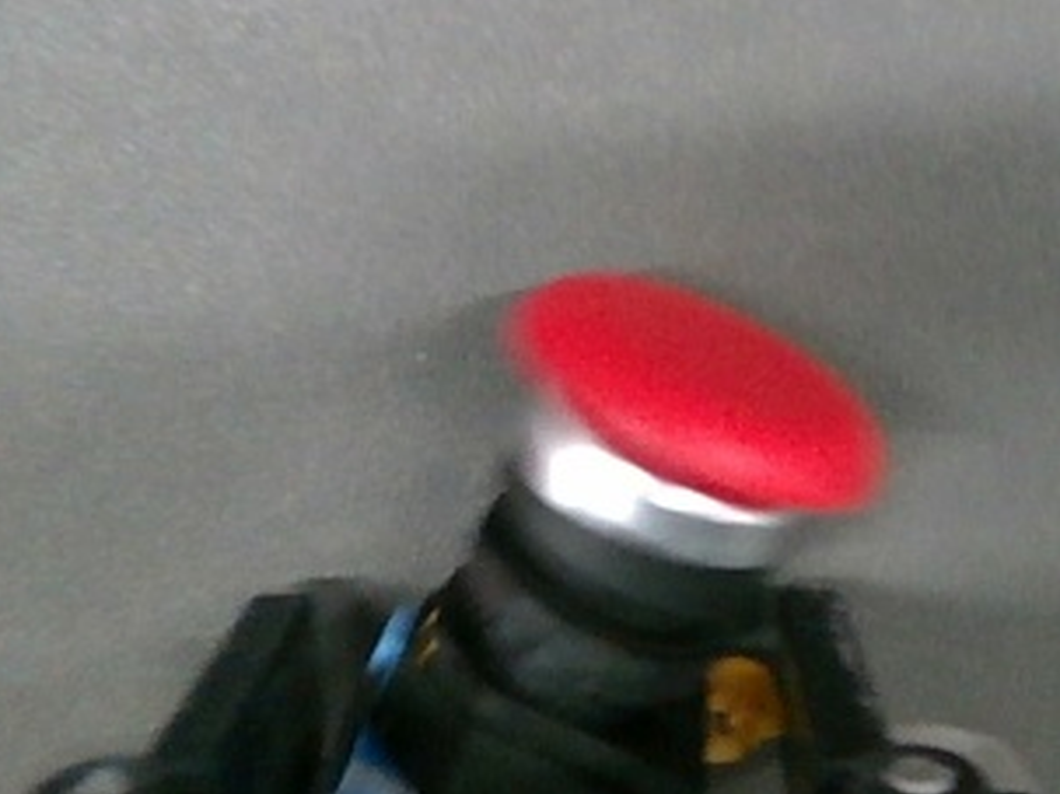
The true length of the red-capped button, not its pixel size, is 3.8 centimeters.
